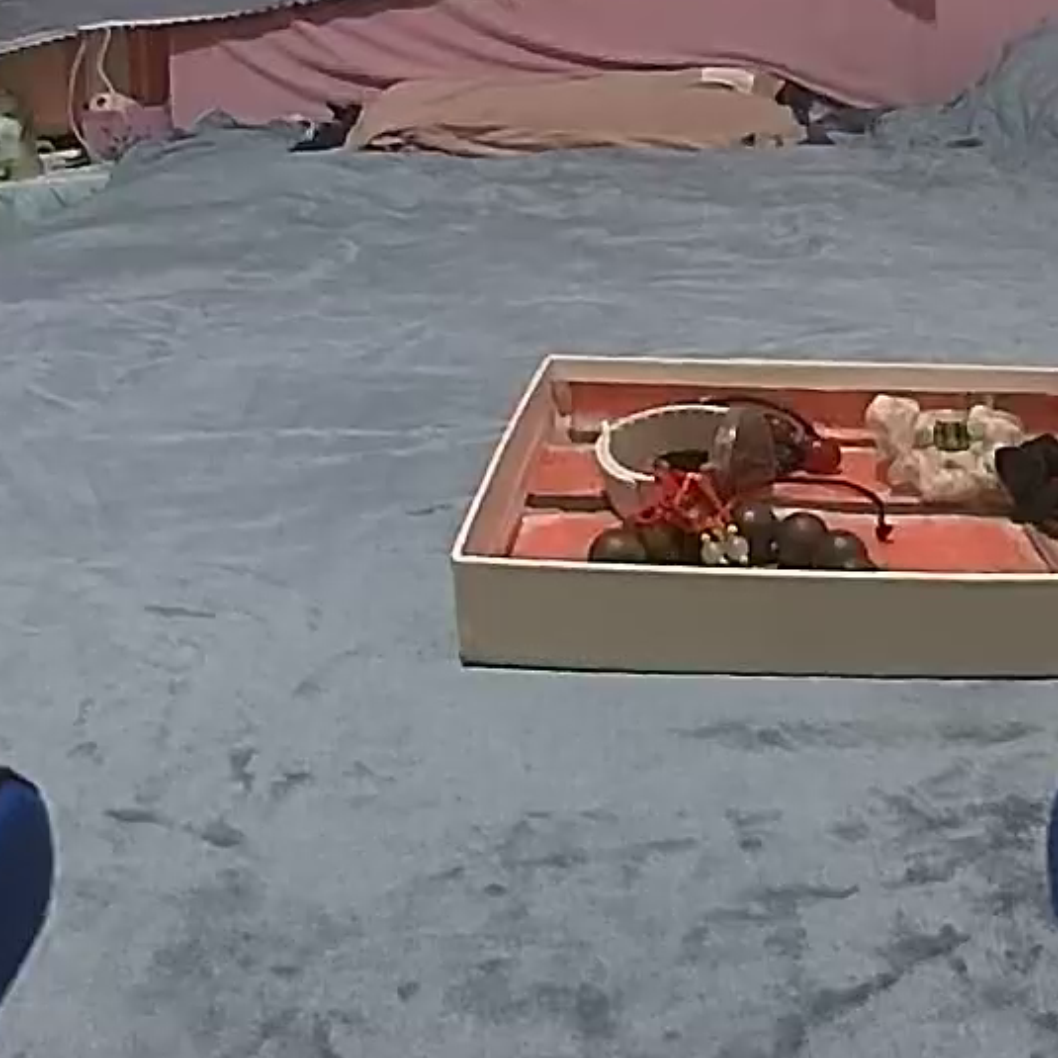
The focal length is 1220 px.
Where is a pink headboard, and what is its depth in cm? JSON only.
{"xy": [740, 4], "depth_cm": 193.3}
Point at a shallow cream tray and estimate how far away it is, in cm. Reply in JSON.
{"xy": [948, 621], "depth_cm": 33.8}
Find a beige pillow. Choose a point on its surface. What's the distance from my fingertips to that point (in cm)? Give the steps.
Where the fingertips would meet: pixel (541, 728), depth ≈ 13.1 cm
Beige pillow: pixel (572, 113), depth ≈ 176.2 cm
Forward = object depth − fingertip depth = 176.2 − 13.1 = 163.1 cm
Right of the fingertips ≈ 4.2 cm
Down from the fingertips ≈ -47.1 cm
Total distance = √(forward² + right² + down²) = √(163.1² + 4.2² + (-47.1)²) = 169.8 cm
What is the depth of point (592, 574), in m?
0.348
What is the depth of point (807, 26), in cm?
193.4
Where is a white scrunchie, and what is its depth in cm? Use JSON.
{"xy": [928, 440], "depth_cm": 51.0}
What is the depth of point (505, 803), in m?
0.294
